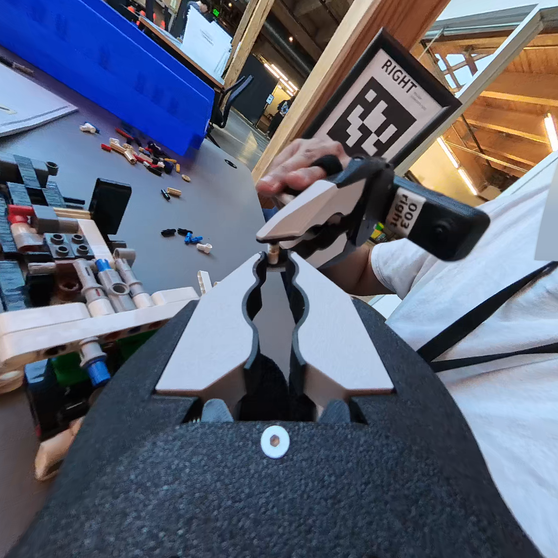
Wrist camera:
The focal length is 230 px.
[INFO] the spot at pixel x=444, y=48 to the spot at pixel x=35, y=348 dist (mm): 5009
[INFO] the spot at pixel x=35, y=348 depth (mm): 71
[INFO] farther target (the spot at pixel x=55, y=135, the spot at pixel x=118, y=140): spot at pixel x=118, y=140
